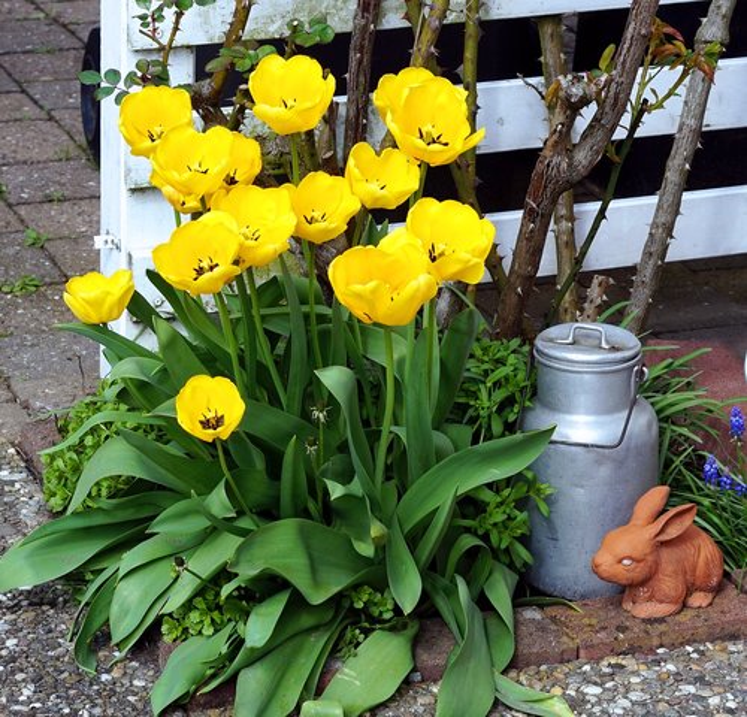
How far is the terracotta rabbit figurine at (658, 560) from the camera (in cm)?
301.0
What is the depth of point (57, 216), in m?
5.039
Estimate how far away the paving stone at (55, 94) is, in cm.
606.6
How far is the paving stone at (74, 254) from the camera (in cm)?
477.7
